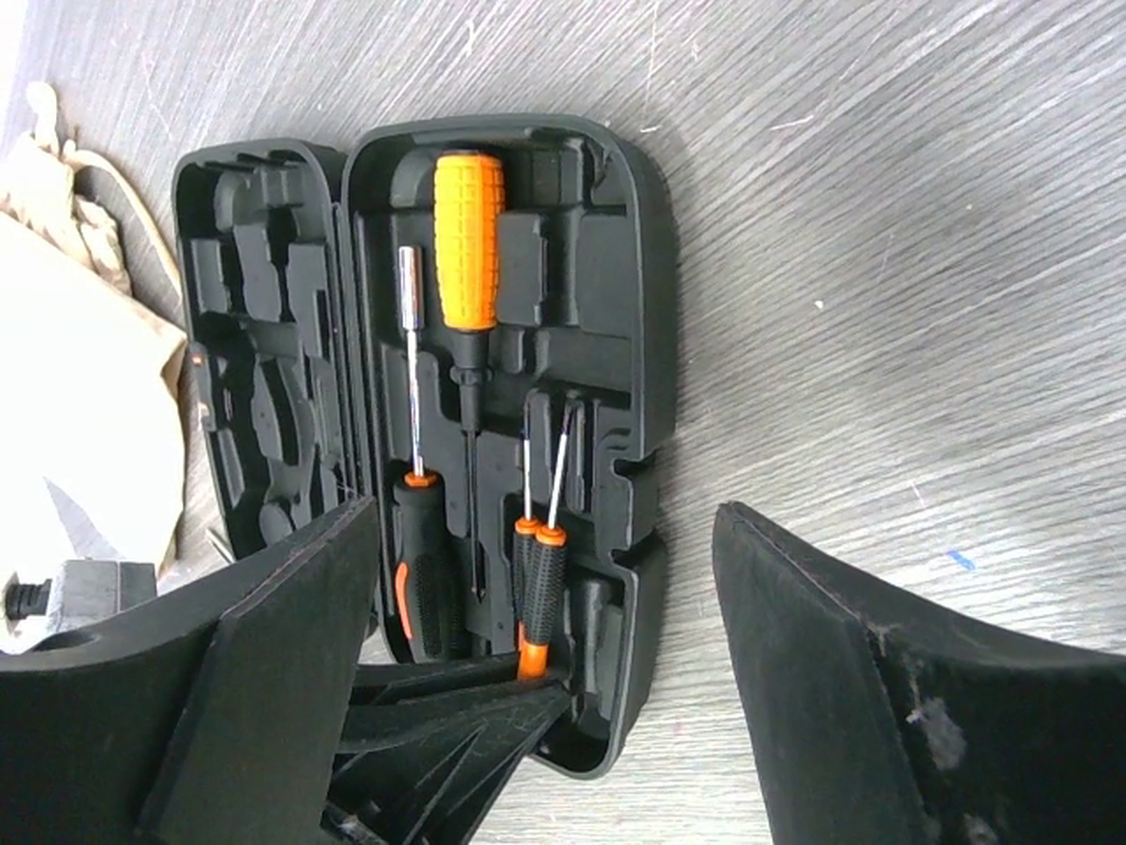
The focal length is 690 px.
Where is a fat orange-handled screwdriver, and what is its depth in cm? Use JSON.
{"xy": [467, 176], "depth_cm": 24.1}
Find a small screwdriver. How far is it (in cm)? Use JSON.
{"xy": [428, 599], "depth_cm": 31.3}
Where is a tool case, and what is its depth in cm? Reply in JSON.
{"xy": [291, 227], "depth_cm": 33.9}
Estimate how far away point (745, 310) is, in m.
0.222
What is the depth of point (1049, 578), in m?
0.187
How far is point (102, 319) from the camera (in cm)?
47.2
